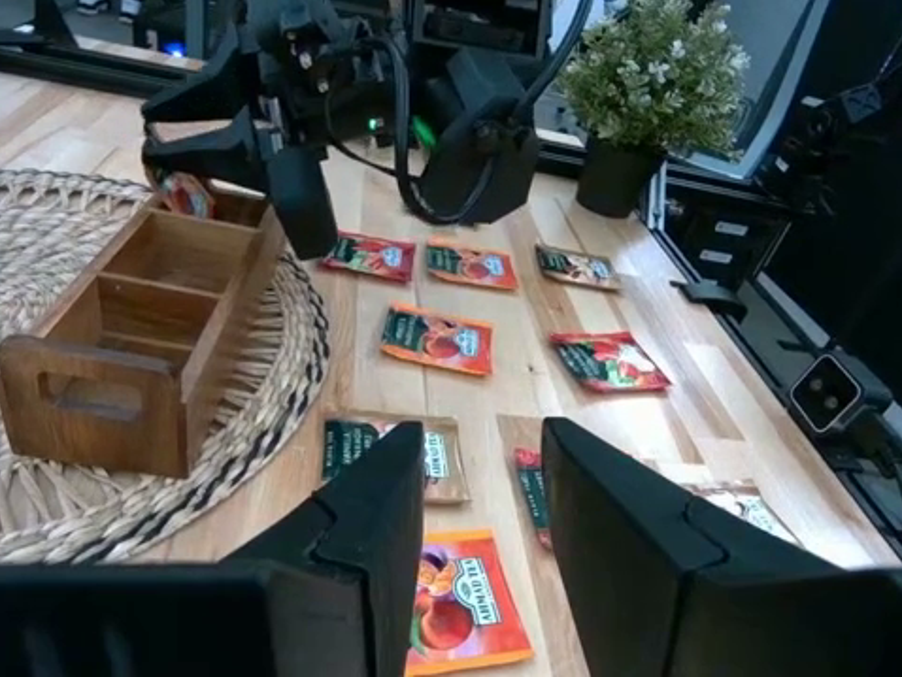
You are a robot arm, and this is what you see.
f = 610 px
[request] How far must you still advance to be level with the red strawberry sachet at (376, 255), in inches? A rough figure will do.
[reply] Around 15 in
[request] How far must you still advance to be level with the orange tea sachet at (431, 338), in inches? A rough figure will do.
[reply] Around 12 in
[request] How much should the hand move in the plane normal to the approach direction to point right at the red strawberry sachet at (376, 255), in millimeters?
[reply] 56 mm to the left, 46 mm down
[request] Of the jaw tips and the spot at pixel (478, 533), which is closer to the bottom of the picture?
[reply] The spot at pixel (478, 533)
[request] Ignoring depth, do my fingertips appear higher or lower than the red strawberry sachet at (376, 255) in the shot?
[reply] Lower
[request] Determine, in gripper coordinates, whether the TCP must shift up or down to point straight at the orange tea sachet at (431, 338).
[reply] Down
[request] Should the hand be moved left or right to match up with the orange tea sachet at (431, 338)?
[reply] Left
